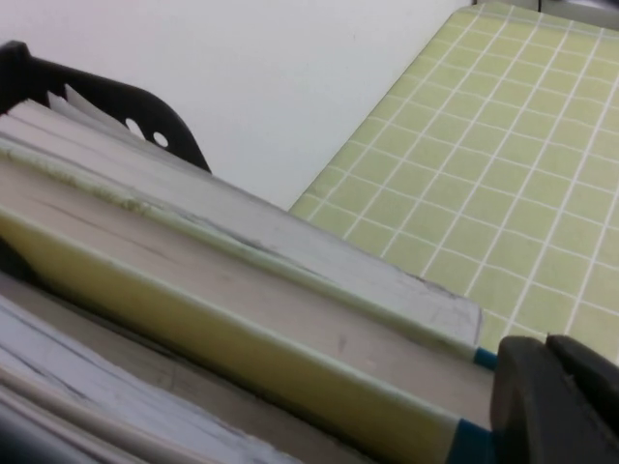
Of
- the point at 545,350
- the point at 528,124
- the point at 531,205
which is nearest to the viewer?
the point at 545,350

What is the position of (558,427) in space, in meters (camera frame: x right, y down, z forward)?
(0.035, 0.027, 0.083)

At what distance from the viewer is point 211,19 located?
1.345ft

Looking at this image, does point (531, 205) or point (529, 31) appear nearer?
point (531, 205)

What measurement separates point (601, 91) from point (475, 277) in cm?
36.5

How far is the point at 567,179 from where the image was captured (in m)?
0.62

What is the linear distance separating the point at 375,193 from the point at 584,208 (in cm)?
20.6

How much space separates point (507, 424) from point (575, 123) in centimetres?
66.8

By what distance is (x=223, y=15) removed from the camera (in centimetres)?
42.0

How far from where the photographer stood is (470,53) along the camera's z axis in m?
0.81

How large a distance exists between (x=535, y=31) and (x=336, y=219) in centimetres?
48.3

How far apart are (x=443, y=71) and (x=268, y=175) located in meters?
0.36

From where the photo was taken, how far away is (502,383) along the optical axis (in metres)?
0.11

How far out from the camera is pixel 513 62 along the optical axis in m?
0.79

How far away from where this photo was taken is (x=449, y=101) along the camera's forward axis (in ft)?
2.40

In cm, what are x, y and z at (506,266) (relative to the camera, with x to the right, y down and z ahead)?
(17.9, 2.5, 54.3)

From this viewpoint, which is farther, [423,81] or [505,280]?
[423,81]

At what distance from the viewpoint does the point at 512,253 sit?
553 millimetres

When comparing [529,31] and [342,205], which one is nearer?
[342,205]

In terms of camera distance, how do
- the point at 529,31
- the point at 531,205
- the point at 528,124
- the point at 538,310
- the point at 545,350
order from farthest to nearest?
the point at 529,31
the point at 528,124
the point at 531,205
the point at 538,310
the point at 545,350

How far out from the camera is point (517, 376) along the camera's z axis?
10.0 cm

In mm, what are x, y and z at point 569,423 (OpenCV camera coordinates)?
(37, 26, 84)

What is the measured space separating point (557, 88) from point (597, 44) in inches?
5.49
